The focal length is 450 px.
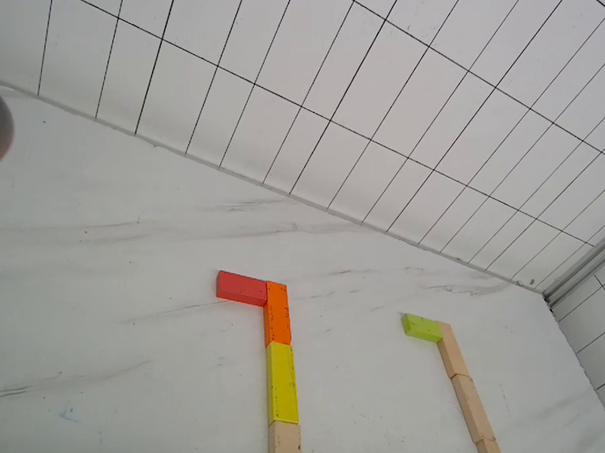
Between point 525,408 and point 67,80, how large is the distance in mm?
806

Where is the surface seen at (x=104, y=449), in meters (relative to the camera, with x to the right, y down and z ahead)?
(-0.161, 0.171, 0.366)

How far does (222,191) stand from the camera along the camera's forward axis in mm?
676

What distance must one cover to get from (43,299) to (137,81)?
1.101 ft

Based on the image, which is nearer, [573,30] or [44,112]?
[44,112]

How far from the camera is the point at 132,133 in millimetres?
688

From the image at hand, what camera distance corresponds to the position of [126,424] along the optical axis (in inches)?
15.28

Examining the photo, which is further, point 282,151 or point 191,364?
point 282,151

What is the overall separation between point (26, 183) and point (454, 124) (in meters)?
0.604

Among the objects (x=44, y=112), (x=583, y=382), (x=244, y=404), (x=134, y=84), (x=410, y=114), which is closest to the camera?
(x=244, y=404)

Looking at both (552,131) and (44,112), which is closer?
(44,112)

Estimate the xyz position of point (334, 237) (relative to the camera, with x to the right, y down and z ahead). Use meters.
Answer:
(0.055, 0.018, 0.735)

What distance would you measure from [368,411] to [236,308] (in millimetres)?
193

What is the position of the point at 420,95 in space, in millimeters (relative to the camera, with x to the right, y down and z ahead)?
(182, -187, 691)

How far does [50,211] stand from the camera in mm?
500

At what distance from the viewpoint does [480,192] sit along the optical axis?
0.816 meters

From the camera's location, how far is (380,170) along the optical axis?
0.770 meters

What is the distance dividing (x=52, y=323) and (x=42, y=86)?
370 mm

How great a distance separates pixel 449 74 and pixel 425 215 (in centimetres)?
25.5

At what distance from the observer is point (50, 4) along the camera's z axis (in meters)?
0.581

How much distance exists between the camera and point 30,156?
54.0cm

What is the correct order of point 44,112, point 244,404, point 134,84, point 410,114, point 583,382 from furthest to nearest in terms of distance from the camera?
point 583,382, point 410,114, point 134,84, point 44,112, point 244,404

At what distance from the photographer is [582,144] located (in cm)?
76.5
